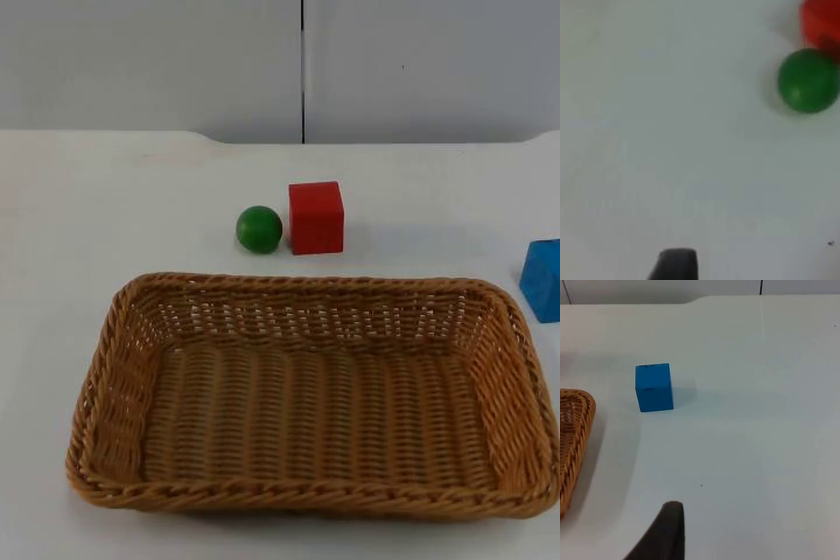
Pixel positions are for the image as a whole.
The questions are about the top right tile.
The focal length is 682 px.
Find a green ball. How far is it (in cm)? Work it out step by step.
Location: (811, 79)
Edges: (781, 63), (835, 99)
Apparent size = sqrt((835 - 781)**2 + (99 - 63)**2) = 65 px
True size ~ 4.3 cm
Depth = focal length * true size / apparent size = 682 * 4.3 / 65 = 45.1 cm
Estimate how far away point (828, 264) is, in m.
0.436
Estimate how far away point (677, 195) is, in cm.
47.0
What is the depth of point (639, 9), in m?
0.534
